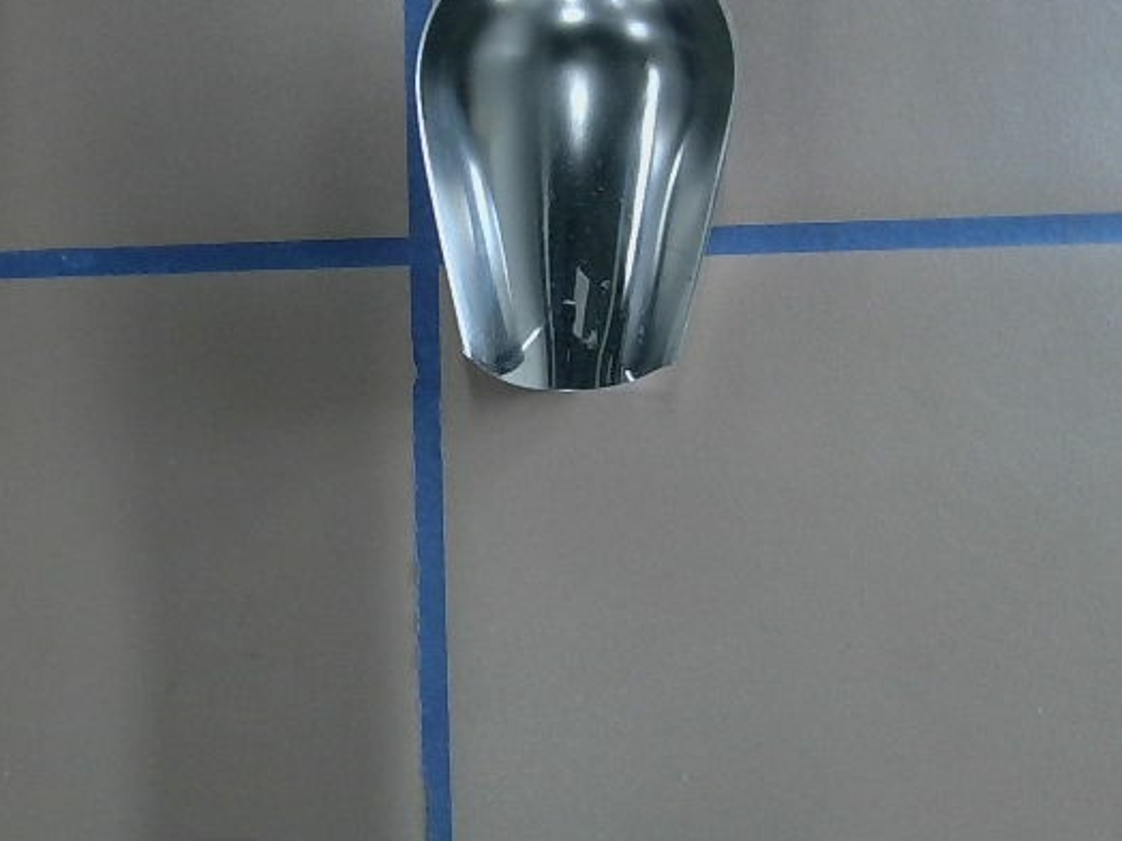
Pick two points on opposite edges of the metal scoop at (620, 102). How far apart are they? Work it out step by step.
Actual size ≈ 9.6 cm
Edges: (416, 102), (731, 102)
Size in the image = 731 - 416 = 315 px
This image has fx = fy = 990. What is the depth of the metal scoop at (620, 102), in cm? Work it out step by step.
Depth = focal length · actual size / size in the image = 990 · 9.6 / 315 = 30.2 cm
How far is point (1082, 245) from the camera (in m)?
0.332
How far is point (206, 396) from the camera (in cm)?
34.6
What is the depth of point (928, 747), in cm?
33.4
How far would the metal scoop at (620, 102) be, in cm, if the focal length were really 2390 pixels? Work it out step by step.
Depth = focal length · actual size / size in the image = 2390 · 9.6 / 315 = 72.8 cm
